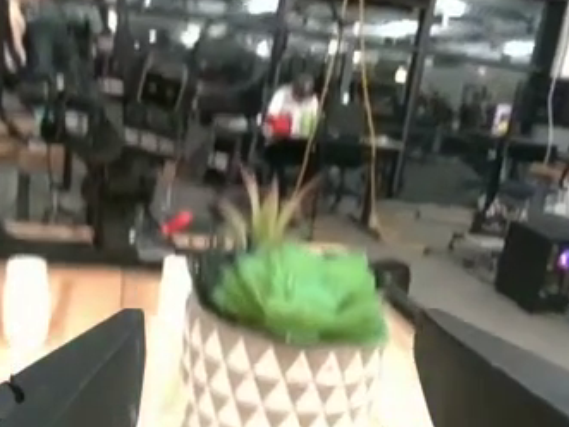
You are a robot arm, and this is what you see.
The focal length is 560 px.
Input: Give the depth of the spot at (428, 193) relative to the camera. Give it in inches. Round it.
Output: The camera is 195 in from the spot at (428, 193).
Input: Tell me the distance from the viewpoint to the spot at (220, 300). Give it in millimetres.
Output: About 320 mm from the camera.
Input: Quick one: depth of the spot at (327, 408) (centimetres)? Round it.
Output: Its depth is about 31 cm.
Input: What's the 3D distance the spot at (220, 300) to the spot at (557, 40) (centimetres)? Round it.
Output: About 544 cm.
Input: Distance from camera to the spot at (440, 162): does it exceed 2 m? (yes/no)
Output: yes
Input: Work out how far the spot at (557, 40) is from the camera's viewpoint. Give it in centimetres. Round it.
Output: Depth: 499 cm.
